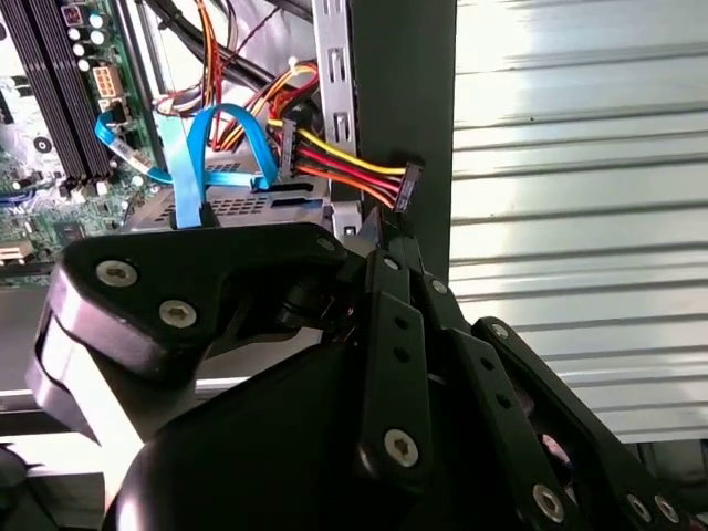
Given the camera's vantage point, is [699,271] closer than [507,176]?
No

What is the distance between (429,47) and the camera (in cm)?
14.8

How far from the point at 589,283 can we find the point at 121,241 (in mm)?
416

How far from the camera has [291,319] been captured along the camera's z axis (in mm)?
110

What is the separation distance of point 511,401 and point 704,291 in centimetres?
43.8

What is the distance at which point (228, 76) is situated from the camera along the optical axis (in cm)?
26.1

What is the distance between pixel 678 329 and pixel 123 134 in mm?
525

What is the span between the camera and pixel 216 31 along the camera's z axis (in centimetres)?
27.9

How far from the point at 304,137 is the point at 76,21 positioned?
0.223m

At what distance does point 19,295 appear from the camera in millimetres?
372

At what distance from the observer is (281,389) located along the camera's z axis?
0.074 meters

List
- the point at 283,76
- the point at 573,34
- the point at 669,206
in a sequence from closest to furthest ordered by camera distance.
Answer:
1. the point at 283,76
2. the point at 573,34
3. the point at 669,206

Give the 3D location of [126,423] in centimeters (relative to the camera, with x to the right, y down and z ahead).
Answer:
(-3.4, 2.4, 6.5)

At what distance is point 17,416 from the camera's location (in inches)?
9.23

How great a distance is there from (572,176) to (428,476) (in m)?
0.351

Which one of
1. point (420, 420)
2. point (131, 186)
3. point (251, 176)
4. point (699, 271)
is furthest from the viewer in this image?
point (699, 271)

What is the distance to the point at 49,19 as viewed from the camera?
0.906ft

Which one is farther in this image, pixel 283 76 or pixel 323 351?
pixel 283 76

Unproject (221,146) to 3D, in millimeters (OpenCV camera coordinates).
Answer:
(-85, -76, 283)

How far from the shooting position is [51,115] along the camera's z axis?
305mm

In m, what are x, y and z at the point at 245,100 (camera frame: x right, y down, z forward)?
(-0.072, -0.109, 0.292)

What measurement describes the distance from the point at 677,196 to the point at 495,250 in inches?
6.08
